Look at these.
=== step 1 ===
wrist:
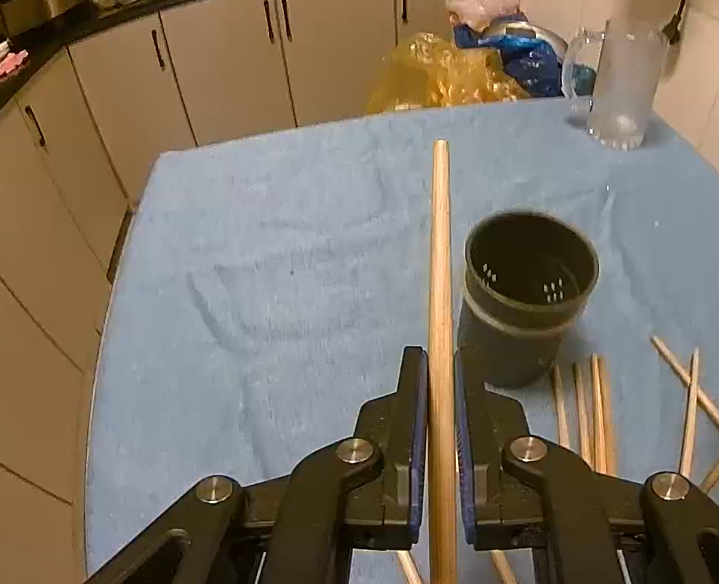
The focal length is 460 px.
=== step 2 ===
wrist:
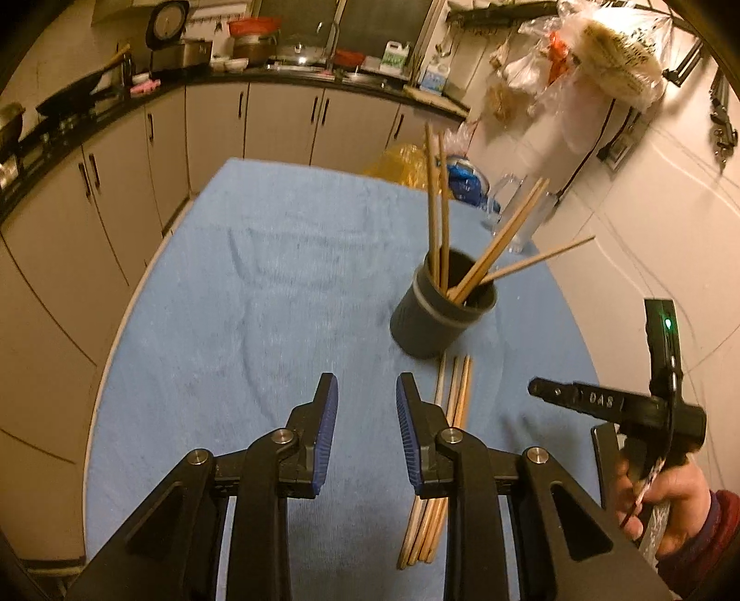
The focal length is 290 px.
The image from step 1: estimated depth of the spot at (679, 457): 10 in
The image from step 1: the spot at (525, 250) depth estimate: 11 in
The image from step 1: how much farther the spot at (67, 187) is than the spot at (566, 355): 33 in
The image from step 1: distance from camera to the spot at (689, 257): 14 in
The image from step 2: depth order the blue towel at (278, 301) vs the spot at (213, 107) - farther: the spot at (213, 107)
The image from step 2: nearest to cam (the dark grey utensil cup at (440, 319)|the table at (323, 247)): the dark grey utensil cup
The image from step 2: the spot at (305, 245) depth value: 14 in
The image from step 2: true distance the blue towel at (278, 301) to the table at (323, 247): 4 in
